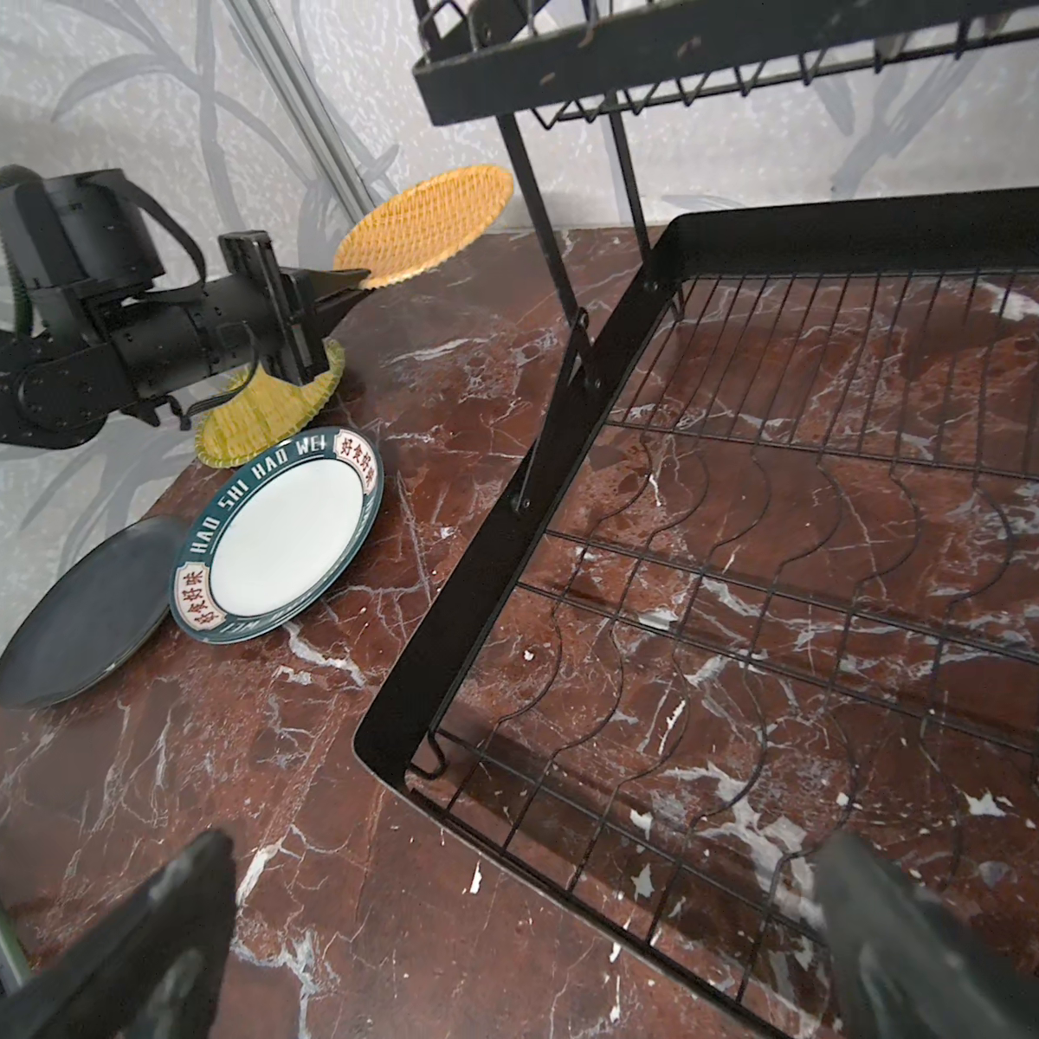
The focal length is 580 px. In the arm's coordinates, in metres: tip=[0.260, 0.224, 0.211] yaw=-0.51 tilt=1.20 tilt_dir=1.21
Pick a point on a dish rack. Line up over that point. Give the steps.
Dish rack: at (844, 575)
Spot straight below the gripper: (706, 981)
Offset right in the image ≈ 0.104 m
Offset up in the image ≈ 0.162 m
Image right, in the arm's axes = (cos(yaw), sin(yaw)) = (cos(-0.51), sin(-0.51)) = (0.873, -0.488)
Image up, in the arm's axes = (-sin(yaw), cos(yaw)) = (0.488, 0.873)
Move = offset right * image right + offset up * image up = 0.104 * (0.873, -0.488) + 0.162 * (0.488, 0.873) = (0.170, 0.091) m
New position = tip + move = (0.260, 0.224) + (0.170, 0.091) = (0.430, 0.315) m
Distance to move = sqrt(0.170^2 + 0.091^2) = 0.193 m
Lined up before moving (within 0.02 m)? 0.193 >= 0.02, so no
